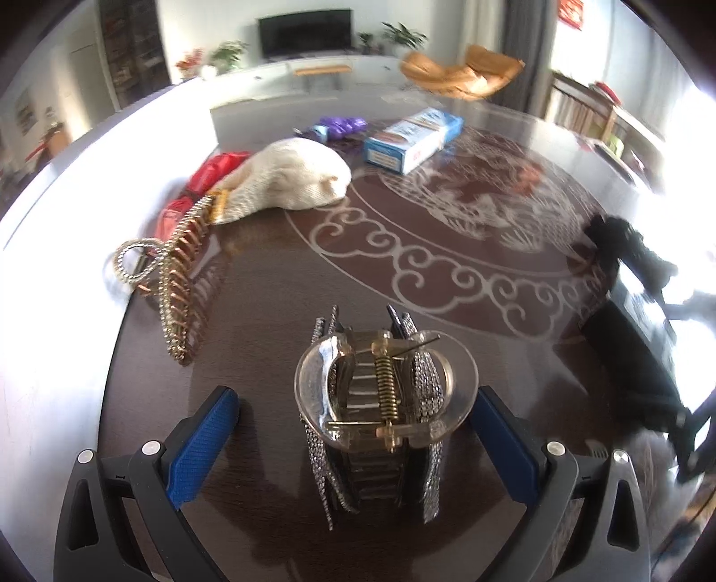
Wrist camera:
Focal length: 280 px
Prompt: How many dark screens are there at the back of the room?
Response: There is one dark screen at the back of the room.

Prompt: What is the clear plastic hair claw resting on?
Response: It is resting on the dark brown table.

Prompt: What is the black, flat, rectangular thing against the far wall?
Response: A television

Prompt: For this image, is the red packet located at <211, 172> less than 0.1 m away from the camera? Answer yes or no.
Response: No.

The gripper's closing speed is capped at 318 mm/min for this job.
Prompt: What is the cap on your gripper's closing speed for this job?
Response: My gripper's closing speed is capped at 318 mm/min.

